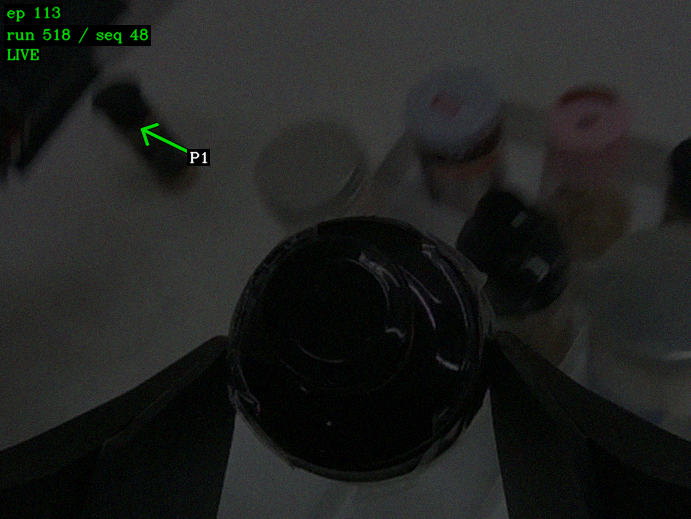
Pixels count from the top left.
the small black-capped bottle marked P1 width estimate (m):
0.03
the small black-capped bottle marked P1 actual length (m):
0.11
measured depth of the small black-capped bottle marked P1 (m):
0.50
